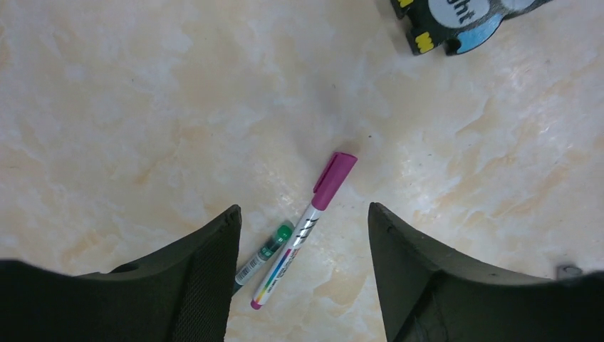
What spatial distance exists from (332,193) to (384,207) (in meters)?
0.066

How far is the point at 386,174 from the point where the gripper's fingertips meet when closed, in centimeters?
7.3

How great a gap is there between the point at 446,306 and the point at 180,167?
0.654ft

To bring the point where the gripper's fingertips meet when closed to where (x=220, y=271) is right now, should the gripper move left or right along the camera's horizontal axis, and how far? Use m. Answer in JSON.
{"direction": "left", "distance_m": 0.031}

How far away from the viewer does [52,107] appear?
22.4 cm

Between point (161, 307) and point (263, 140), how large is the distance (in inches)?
5.81

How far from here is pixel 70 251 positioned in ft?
0.860

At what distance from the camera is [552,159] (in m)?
0.179

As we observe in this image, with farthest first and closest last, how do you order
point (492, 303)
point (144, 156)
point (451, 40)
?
point (144, 156) → point (451, 40) → point (492, 303)

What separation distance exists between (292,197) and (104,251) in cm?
17.3

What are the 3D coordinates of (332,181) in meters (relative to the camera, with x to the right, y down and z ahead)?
(0.016, 0.007, 0.194)

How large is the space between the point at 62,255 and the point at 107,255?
0.046m

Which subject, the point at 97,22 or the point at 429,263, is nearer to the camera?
the point at 429,263

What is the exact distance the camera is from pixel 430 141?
188 millimetres

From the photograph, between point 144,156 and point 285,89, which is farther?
point 144,156

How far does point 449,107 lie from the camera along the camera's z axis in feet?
0.591

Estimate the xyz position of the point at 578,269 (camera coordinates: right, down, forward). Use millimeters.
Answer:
(173, 63, 194)

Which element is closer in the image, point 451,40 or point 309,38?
point 451,40

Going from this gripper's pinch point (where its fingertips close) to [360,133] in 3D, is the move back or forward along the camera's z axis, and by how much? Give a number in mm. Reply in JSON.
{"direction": "forward", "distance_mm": 44}

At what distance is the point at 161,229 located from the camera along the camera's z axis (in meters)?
0.240

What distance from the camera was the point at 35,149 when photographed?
23.8cm

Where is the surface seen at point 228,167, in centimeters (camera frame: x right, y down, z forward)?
(-5.4, -0.2, 21.5)

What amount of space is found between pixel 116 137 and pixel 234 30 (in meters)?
0.118

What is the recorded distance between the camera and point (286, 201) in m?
0.215

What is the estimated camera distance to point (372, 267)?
219 millimetres

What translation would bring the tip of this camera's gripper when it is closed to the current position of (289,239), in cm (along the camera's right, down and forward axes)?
(-1.2, 2.8, 6.6)

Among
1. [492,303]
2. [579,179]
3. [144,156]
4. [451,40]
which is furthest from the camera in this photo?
[144,156]
